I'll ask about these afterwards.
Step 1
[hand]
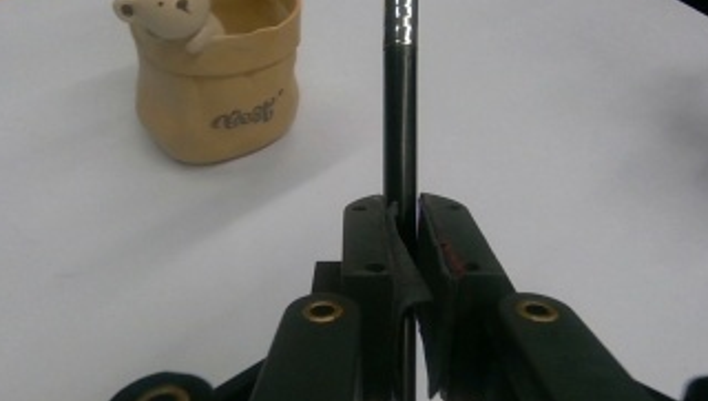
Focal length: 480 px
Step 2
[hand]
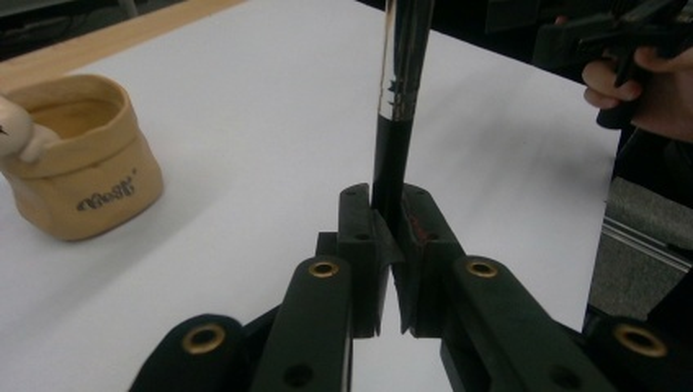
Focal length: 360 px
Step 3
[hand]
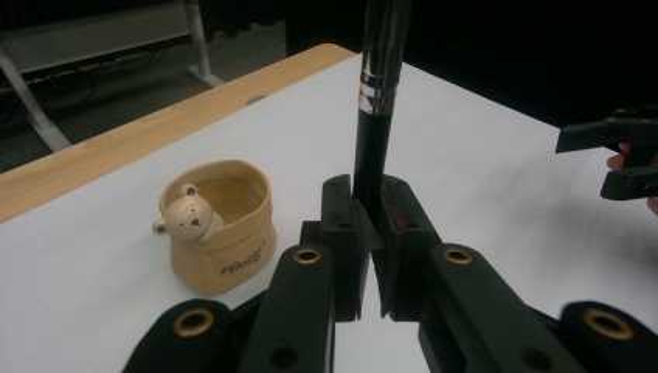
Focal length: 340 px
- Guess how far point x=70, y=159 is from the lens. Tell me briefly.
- Looks like 382mm.
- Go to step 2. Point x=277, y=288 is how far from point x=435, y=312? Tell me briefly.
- Around 164mm.
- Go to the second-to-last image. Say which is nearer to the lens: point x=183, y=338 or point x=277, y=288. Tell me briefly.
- That's point x=183, y=338.
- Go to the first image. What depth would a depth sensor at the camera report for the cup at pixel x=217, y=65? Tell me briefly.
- 208mm or so.
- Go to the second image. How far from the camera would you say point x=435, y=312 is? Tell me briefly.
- It's about 82mm away.
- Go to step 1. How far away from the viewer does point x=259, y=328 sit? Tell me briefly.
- Close to 208mm.
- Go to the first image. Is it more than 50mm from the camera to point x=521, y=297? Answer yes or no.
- yes
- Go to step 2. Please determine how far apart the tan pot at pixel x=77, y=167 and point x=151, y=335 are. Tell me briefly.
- Just about 104mm.
